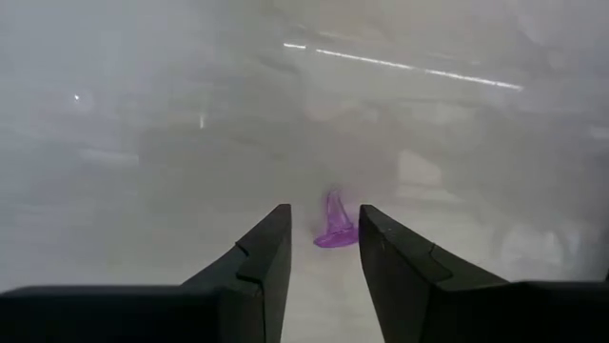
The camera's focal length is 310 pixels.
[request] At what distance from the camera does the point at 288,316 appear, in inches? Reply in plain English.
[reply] Depth: 5.6in.
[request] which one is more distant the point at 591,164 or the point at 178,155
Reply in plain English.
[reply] The point at 591,164, it's more distant.
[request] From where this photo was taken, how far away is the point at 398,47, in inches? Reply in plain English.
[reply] Close to 4.7in.
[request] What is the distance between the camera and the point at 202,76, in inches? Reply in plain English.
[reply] Estimated at 4.5in.
